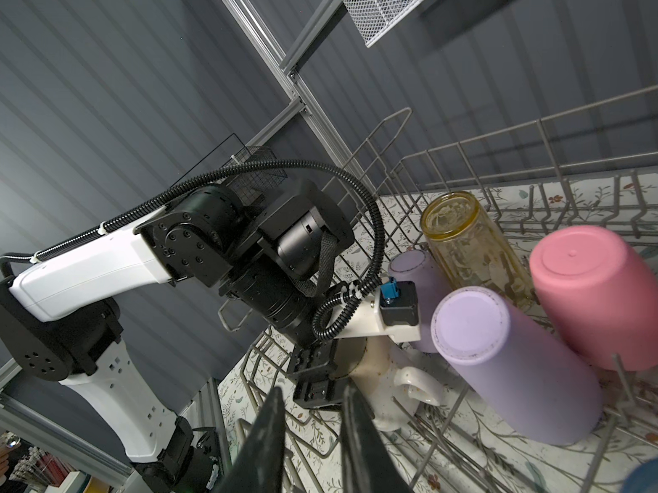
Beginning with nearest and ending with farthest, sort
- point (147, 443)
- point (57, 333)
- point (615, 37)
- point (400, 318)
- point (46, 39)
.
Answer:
point (400, 318) → point (57, 333) → point (615, 37) → point (147, 443) → point (46, 39)

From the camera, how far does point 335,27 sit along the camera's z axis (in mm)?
619

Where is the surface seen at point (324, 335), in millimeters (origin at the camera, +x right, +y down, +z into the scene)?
(-5, 76, 262)

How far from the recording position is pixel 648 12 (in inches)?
13.22

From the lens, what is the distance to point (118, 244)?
24.5 cm

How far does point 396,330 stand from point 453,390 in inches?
6.88

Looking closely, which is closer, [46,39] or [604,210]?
[604,210]

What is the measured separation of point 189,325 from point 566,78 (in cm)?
91.9

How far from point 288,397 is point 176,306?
40.9 centimetres

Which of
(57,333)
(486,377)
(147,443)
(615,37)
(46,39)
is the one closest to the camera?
(486,377)

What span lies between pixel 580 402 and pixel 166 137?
85.6cm

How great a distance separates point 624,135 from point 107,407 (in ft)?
2.682

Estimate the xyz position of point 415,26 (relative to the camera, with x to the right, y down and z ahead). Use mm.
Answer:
(154, -371, 509)

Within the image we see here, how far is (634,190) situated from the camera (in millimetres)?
406

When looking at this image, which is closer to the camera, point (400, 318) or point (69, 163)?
point (400, 318)

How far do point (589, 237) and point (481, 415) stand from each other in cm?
21.2

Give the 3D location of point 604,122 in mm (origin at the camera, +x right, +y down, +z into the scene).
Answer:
(404, -172, 436)

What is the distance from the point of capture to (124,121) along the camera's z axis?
65.4cm

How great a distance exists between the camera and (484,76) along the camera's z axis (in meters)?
0.495

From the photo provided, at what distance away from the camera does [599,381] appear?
266 mm

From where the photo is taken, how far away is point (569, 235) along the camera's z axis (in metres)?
0.245

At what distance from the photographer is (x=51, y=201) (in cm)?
60.3

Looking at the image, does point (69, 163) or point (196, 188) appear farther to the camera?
point (69, 163)
